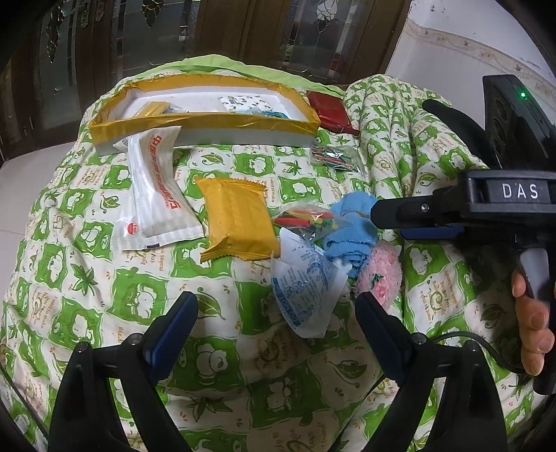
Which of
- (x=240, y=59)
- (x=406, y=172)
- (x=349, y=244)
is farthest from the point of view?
(x=240, y=59)

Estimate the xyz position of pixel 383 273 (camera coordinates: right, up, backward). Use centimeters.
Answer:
(7.9, -2.9, -14.3)

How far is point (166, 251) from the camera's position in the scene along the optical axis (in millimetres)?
145

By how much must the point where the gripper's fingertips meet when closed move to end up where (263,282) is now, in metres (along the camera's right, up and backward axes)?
(-0.010, 0.000, -0.020)

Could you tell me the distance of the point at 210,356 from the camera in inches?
4.26

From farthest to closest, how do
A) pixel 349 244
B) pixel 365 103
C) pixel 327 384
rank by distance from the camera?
1. pixel 365 103
2. pixel 349 244
3. pixel 327 384

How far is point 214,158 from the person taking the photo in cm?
21.4

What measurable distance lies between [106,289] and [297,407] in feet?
0.48

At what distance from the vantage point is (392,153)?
0.24 m

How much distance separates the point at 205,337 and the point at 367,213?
0.16 m

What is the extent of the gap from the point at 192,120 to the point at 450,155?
29.3cm

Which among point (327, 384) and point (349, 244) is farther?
point (349, 244)

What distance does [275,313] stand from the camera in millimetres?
140

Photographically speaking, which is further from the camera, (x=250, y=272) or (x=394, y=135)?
(x=394, y=135)

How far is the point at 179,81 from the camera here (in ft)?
0.93

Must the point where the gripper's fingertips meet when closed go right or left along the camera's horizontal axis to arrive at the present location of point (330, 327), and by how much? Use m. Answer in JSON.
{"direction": "right", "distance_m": 0.037}

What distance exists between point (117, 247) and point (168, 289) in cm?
5.2

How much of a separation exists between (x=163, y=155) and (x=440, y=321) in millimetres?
286

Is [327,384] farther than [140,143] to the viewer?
No

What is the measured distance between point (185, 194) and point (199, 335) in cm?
12.2

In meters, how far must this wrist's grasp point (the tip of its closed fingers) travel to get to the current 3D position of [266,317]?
0.02

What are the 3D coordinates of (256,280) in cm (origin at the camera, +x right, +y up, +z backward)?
(-1.4, -3.3, -15.0)

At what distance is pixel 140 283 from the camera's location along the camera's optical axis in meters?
0.12

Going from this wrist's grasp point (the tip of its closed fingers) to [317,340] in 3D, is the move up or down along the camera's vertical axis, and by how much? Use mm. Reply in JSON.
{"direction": "down", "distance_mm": 35}

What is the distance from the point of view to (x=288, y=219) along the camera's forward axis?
166 millimetres

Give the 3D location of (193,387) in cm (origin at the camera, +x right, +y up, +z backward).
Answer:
(-4.7, -8.7, -9.2)

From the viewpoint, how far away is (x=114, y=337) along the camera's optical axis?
0.09m
